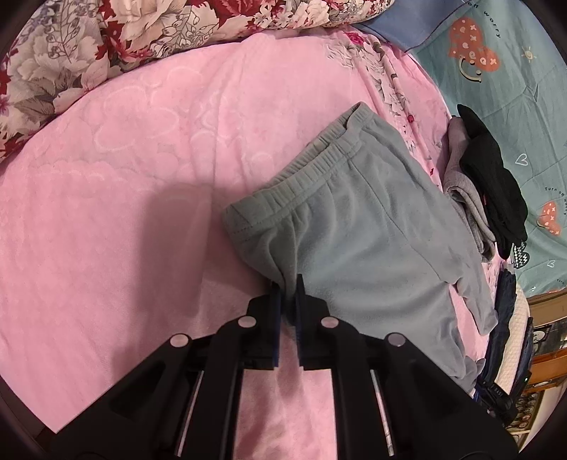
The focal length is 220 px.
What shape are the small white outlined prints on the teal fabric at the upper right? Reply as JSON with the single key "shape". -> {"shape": "heart"}
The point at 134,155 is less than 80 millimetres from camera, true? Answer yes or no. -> no
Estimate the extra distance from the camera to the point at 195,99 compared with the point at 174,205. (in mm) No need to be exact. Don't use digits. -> twenty-one millimetres
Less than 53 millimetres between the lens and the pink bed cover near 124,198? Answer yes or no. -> no
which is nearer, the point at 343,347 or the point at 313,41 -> the point at 343,347
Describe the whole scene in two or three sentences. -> A black two-fingered gripper is reaching down at a grey garment lying on a pink cloth that covers a bed-like surface. Other folded or bunched clothes, some grey and some black, lie off to the right. A floral red and cream fabric is at the top left, and a teal fabric with printed shapes is at the top right.
